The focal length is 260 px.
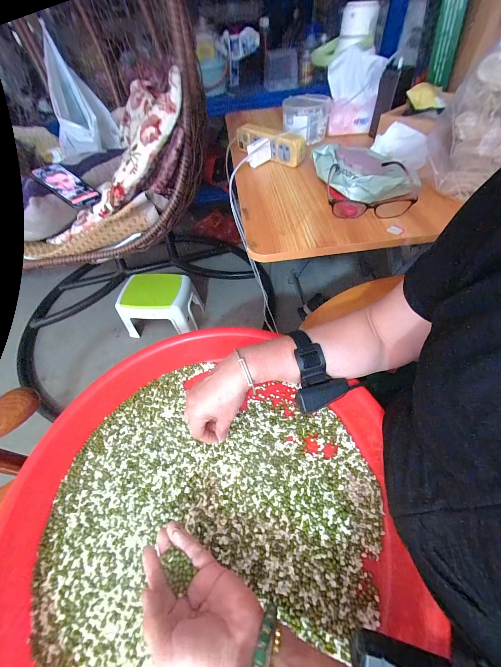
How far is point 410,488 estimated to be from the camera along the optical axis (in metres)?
0.242

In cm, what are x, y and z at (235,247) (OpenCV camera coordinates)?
(-8.7, -50.2, 153.1)

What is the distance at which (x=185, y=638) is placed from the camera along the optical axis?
0.723 ft

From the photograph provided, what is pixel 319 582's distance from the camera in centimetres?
29.1

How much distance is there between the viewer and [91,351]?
120.8cm

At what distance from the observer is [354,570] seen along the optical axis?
0.982 ft

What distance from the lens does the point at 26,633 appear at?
0.993ft

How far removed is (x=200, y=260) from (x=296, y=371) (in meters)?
1.312

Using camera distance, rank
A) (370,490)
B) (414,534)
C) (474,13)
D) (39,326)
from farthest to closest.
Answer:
(39,326) > (474,13) > (370,490) > (414,534)

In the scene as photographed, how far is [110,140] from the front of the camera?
106.9 centimetres

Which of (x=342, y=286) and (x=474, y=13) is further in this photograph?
(x=342, y=286)

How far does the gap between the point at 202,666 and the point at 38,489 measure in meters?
0.328

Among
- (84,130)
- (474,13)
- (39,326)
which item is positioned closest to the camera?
(474,13)

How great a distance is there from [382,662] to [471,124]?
25.52 inches

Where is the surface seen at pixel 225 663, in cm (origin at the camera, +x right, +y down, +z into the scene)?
(-2.0, 25.5, 20.3)

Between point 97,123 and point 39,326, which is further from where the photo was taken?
point 39,326

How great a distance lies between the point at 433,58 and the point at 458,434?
88.8cm

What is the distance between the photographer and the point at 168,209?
638mm

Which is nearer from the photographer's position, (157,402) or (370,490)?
(370,490)

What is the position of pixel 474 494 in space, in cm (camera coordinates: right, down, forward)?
(14.9, 10.8, 17.5)

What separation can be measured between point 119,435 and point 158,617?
0.860 ft

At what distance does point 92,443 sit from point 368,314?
48.3cm

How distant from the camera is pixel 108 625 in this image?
0.298 meters
